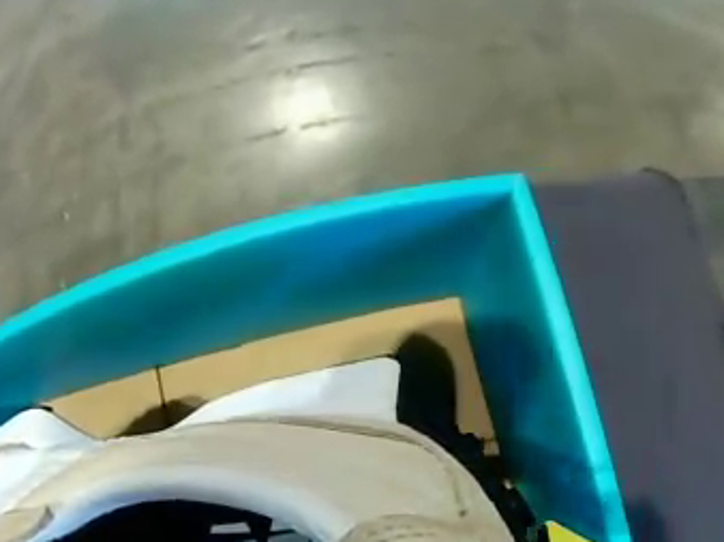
Operator: Identify the one closer to the camera: point [487, 20] or point [680, 296]. Answer in JSON.
Robot: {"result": "point [680, 296]"}
Operator: Depth to point [468, 189], please. Report lengths in centimetres. Answer in JSON.
Robot: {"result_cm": 16.3}
Operator: Roughly how far is point [478, 238] from point [557, 483] in the actual scene in centimetres? Answer in JSON.
Robot: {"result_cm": 11.6}
Operator: Identify whichever of point [478, 238] and point [557, 483] lies farther from the camera. Answer in JSON.
Robot: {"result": "point [478, 238]"}
Operator: Along the viewing direction, how far away is point [275, 33] in centimetres? Answer in JSON.
Robot: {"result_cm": 141.3}
